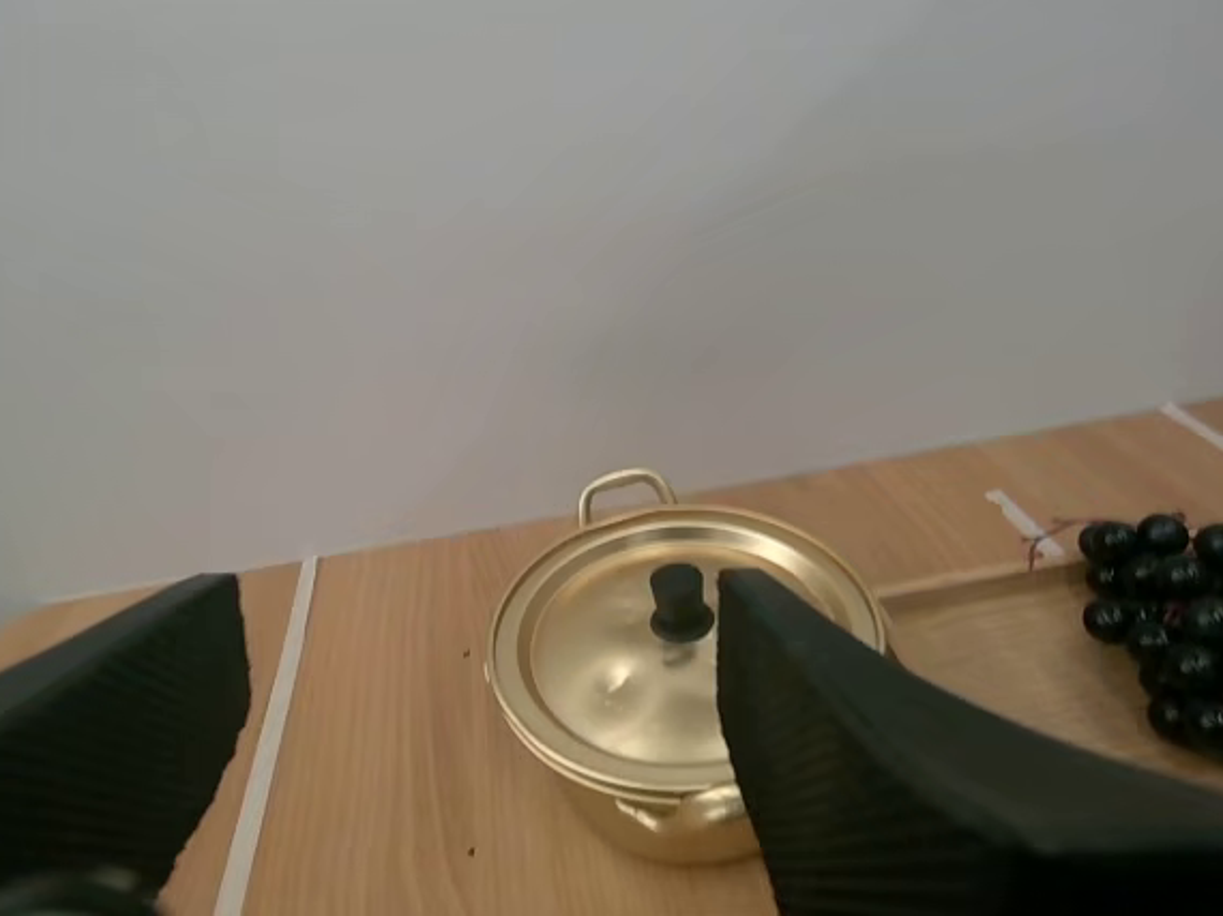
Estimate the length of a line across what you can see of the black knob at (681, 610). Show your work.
Physical span ≈ 3.4 cm
Endpoints: (679, 562), (683, 644)
Span in pixels = sqrt((683 - 679)^2 + (644 - 562)^2) = 82 px
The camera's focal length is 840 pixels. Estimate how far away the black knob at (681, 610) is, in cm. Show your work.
Depth = focal length * physical span / span in pixels = 840 * 3.4 / 82 = 34.8 cm
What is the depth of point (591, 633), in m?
0.368
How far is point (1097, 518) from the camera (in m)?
0.494
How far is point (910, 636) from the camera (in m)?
0.423
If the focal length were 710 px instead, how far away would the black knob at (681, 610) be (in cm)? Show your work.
Depth = focal length * physical span / span in pixels = 710 * 3.4 / 82 = 29.4 cm
